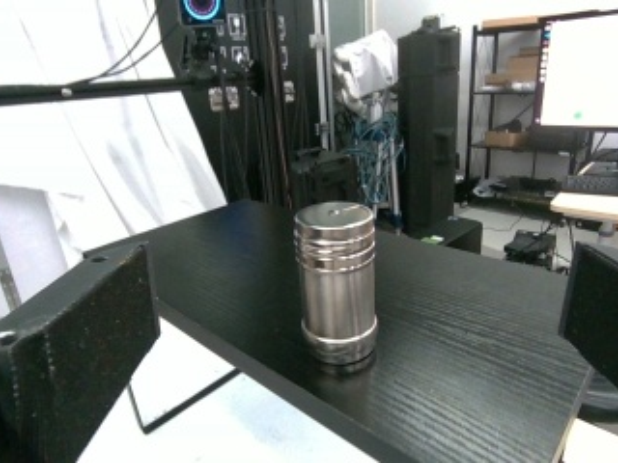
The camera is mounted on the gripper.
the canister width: 4 centimeters.
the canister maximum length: 9 centimeters.
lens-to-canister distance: 21 centimeters.
